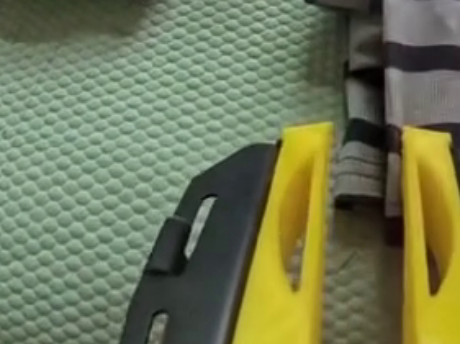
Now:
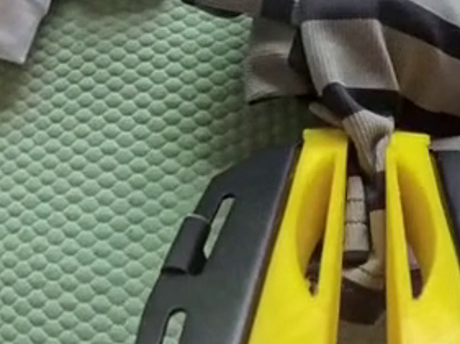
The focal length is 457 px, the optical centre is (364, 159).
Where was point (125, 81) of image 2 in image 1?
[241, 23]
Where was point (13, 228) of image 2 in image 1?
[127, 130]
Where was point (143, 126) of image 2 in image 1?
[254, 61]
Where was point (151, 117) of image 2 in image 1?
[262, 54]
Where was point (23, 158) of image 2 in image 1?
[142, 76]
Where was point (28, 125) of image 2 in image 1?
[148, 50]
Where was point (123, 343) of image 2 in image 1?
hidden
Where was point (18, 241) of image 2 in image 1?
[131, 141]
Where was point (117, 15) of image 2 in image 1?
out of view
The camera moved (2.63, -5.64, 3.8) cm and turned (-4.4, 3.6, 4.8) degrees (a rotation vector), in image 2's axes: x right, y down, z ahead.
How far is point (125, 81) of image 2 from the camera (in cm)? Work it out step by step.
Match in image 1: (241, 23)
Lens distortion: too large to triangulate
Depth ≈ 22.5 cm
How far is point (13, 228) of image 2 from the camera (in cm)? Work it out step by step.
Match in image 1: (127, 130)
Lens distortion: too large to triangulate
Depth ≈ 18.8 cm
